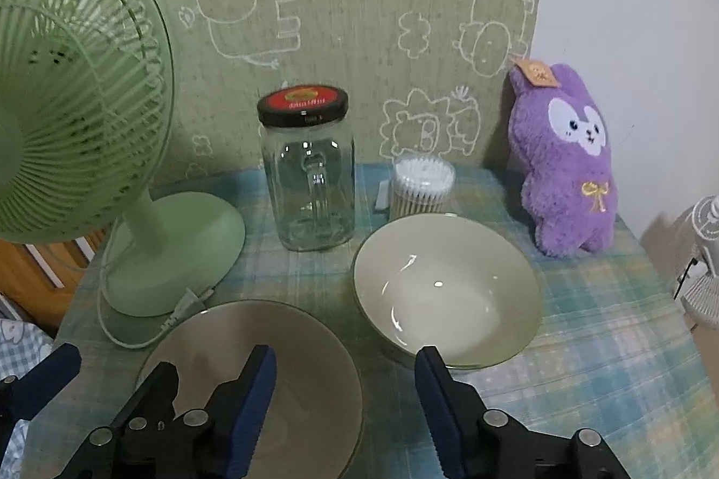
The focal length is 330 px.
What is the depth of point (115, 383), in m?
0.219
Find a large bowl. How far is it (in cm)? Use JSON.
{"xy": [441, 280], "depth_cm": 24.3}
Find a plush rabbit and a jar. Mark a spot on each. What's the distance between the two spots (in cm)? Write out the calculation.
Plush rabbit: at (558, 134), depth ≈ 26.2 cm
Jar: at (306, 142), depth ≈ 22.9 cm
Difference in the image plane ≈ 24.4 cm
Depth difference = 26.2 - 22.9 = 3.3 cm
Distance = sqrt(difference in the image plane^2 + depth difference^2) = sqrt(24.4^2 + 3.3^2) = 24.6 cm
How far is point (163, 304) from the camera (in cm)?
26.5
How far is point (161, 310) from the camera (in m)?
0.264
